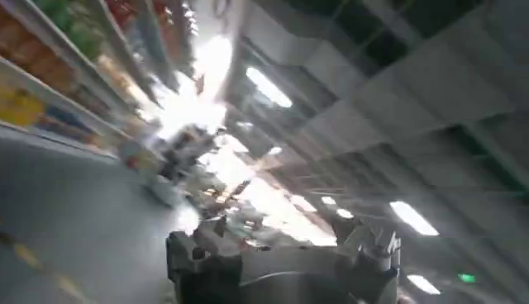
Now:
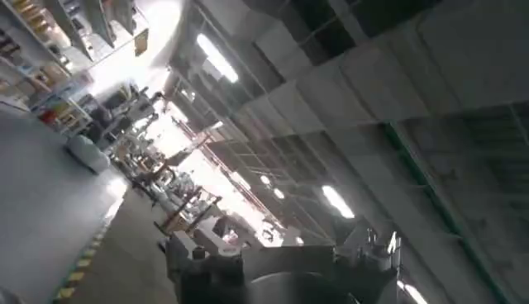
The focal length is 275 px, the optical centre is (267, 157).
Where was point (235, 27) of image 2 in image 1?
[281, 55]
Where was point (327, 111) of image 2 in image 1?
[388, 123]
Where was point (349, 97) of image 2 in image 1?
[410, 104]
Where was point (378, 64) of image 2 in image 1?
[440, 65]
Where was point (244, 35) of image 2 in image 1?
[291, 61]
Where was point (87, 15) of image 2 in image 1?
[156, 70]
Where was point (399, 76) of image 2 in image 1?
[468, 73]
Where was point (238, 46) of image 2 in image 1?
[287, 73]
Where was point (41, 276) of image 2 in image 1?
out of view
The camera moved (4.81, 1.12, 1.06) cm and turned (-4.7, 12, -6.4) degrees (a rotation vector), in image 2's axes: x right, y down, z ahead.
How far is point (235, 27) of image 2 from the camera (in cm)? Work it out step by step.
Same point in image 1: (281, 55)
Lens distortion: small
Corrected for the turn = (281, 55) rotated by (4.7, -12, 6.4) degrees = (236, 27)
Shift in x = 236 - 235 = 1 px, too small to triangulate
Depth by eye ≈ 508.3 cm
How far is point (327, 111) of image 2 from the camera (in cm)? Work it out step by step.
Same point in image 1: (388, 123)
Lens distortion: small
Corrected for the turn = (388, 123) rotated by (4.7, -12, 6.4) degrees = (329, 113)
Shift in x = 329 - 327 = 2 px, too small to triangulate
Depth by eye ≈ 441.8 cm
